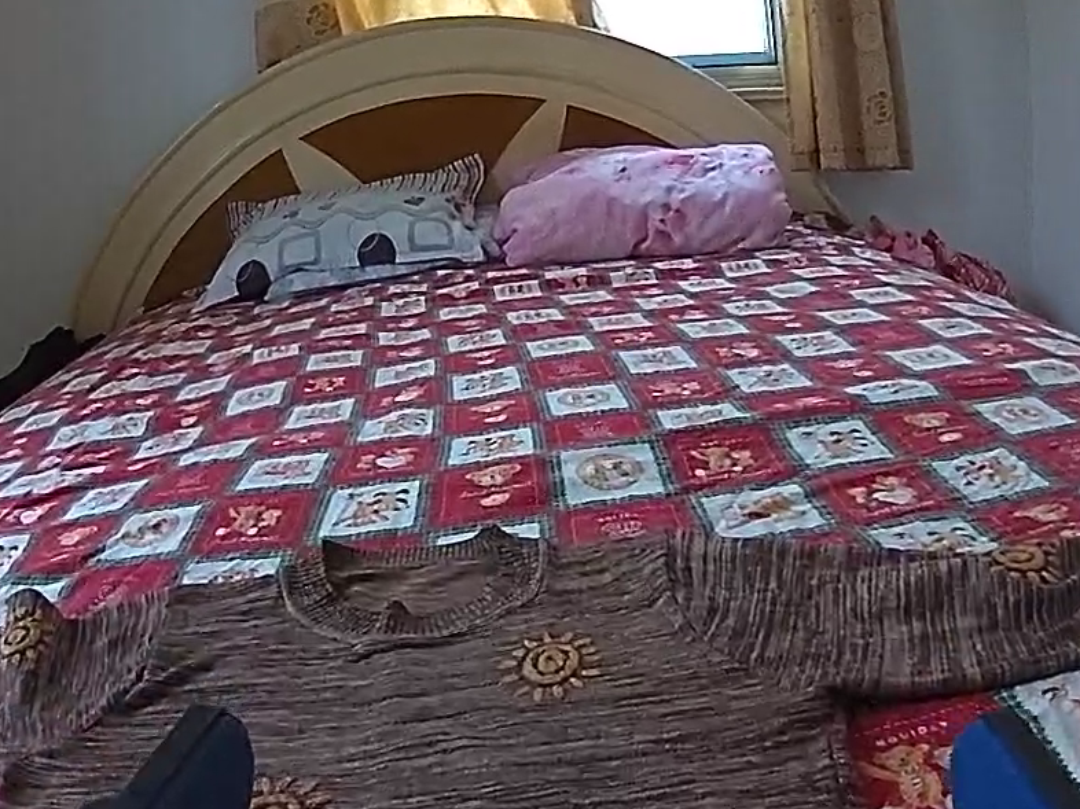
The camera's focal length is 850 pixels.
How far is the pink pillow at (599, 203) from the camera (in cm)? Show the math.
True span ≈ 55.2 cm
Opposite edges: (499, 211), (784, 191)
Span in pixels = √((784 − 499)² + (211 − 191)²) = 286 px
Distance from the camera = focal length × true span ÷ span in pixels = 850 × 55.2 ÷ 286 = 164.1 cm
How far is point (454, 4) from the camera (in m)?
1.735
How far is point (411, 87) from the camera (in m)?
1.753
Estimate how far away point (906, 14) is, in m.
1.825
